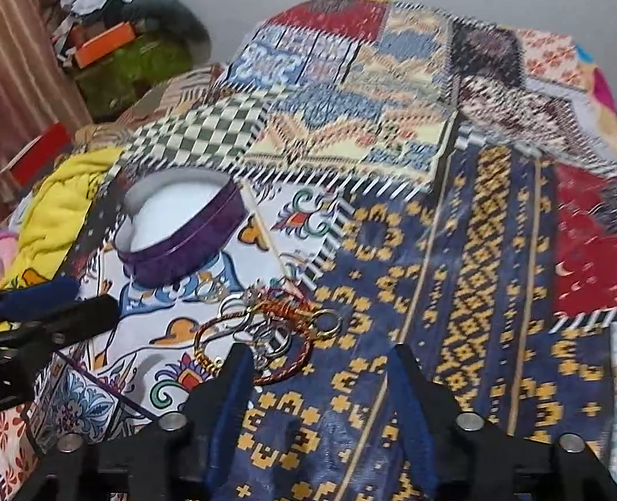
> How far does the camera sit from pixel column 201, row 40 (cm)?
about 154.1 centimeters
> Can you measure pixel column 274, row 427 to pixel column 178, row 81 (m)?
about 1.192 meters
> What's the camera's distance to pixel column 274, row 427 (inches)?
about 6.3 inches
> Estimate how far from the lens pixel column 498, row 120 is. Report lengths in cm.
about 44.0 centimeters
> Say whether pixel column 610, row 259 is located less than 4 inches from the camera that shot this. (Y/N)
N
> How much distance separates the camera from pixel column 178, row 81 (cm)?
about 105.5 centimeters
